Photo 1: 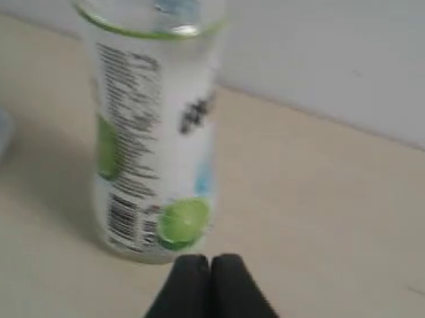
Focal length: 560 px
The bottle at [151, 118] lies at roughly 26 centimeters from the camera.
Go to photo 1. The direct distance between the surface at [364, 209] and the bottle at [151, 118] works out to 19 centimeters.
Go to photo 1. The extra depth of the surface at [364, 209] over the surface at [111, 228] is 8 centimeters.
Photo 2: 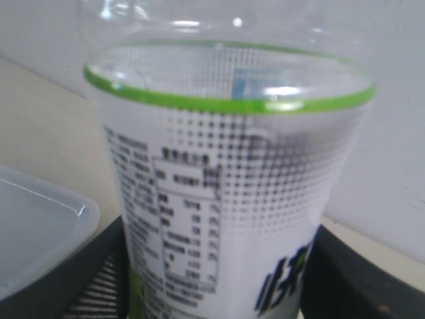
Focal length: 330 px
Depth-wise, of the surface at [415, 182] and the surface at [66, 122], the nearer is the surface at [415, 182].
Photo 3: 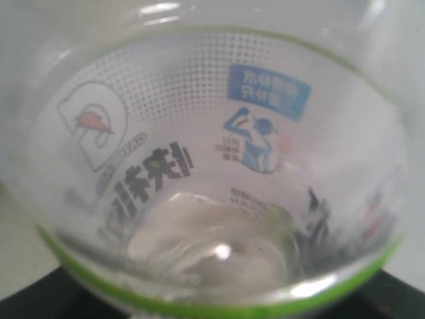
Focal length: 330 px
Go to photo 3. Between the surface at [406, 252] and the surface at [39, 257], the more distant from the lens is the surface at [406, 252].
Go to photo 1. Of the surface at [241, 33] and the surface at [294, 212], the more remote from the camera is the surface at [241, 33].
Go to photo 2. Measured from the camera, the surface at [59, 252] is 20 centimeters away.
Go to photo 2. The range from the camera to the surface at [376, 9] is 22 centimeters.
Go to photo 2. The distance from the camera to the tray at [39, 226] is 22 centimeters.
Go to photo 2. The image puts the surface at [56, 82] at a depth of 49 centimeters.
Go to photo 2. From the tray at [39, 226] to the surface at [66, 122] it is 19 centimeters.
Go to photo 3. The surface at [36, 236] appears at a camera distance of 17 centimeters.
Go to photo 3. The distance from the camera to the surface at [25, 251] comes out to 16 centimeters.
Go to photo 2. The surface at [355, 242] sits 25 centimeters from the camera.
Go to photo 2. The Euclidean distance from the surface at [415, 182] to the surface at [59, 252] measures 24 centimeters.
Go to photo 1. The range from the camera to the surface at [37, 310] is 29 centimeters.
